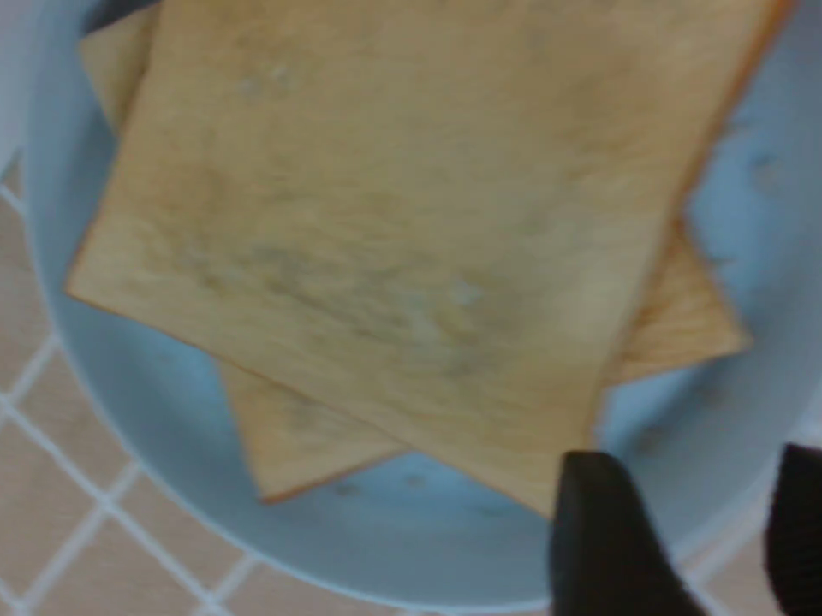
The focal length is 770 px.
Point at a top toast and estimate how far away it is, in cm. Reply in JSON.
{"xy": [396, 215], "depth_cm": 16.5}
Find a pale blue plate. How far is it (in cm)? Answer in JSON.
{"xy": [782, 215], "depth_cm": 16.8}
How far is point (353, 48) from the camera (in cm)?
16.5
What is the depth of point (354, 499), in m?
0.194
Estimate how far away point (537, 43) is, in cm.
15.9
